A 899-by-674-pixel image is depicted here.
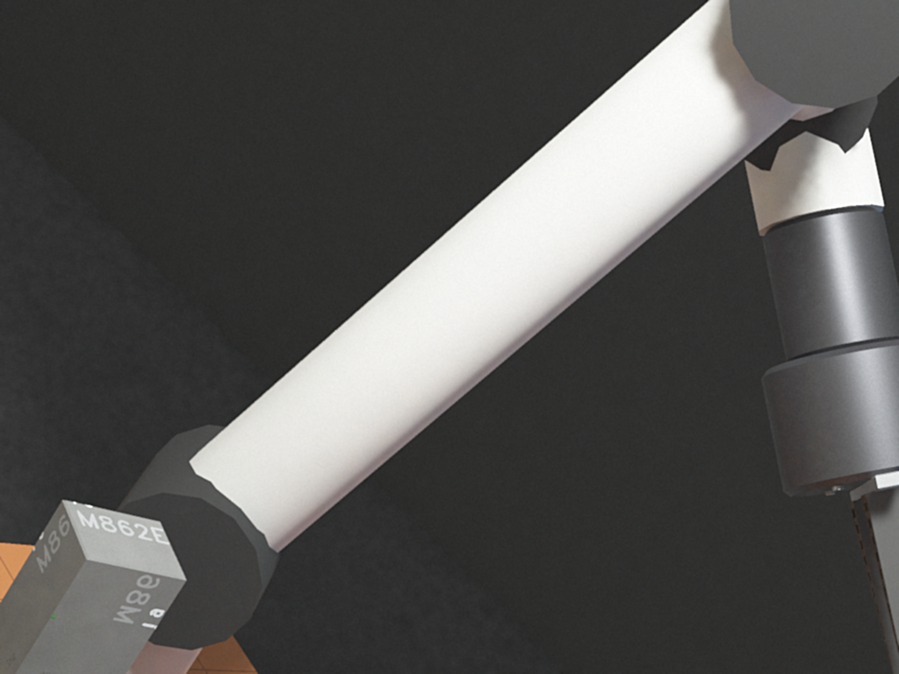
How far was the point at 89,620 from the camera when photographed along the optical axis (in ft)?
2.825

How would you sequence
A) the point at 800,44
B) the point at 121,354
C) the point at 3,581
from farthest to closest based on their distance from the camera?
the point at 121,354, the point at 3,581, the point at 800,44

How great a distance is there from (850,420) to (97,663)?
0.335 m

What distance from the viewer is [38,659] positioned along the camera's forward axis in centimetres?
86.3

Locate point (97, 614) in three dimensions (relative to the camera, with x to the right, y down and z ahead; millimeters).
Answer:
(-139, 110, 861)

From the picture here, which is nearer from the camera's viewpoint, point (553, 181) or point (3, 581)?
point (553, 181)

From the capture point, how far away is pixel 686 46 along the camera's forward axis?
867mm

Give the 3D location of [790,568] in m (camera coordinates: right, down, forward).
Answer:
(0.510, 0.346, 3.260)

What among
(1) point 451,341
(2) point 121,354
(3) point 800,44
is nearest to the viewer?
(3) point 800,44

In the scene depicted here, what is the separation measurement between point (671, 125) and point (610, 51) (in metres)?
2.555

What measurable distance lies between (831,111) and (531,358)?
2.519 meters

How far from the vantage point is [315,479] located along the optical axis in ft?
3.085

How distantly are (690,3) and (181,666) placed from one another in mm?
2464

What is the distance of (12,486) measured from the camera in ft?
9.854

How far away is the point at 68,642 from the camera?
86.4 centimetres

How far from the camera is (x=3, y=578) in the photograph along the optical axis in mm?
1117

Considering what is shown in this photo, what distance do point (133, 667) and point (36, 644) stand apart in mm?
128

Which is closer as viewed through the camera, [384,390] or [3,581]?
[384,390]

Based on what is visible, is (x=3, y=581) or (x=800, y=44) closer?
(x=800, y=44)

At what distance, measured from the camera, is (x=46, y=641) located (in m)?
0.859

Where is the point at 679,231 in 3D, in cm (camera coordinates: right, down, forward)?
(35.1, -16.2, 333.9)

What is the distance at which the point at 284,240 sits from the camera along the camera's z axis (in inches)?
146.68

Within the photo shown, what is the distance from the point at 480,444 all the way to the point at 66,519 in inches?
105.63
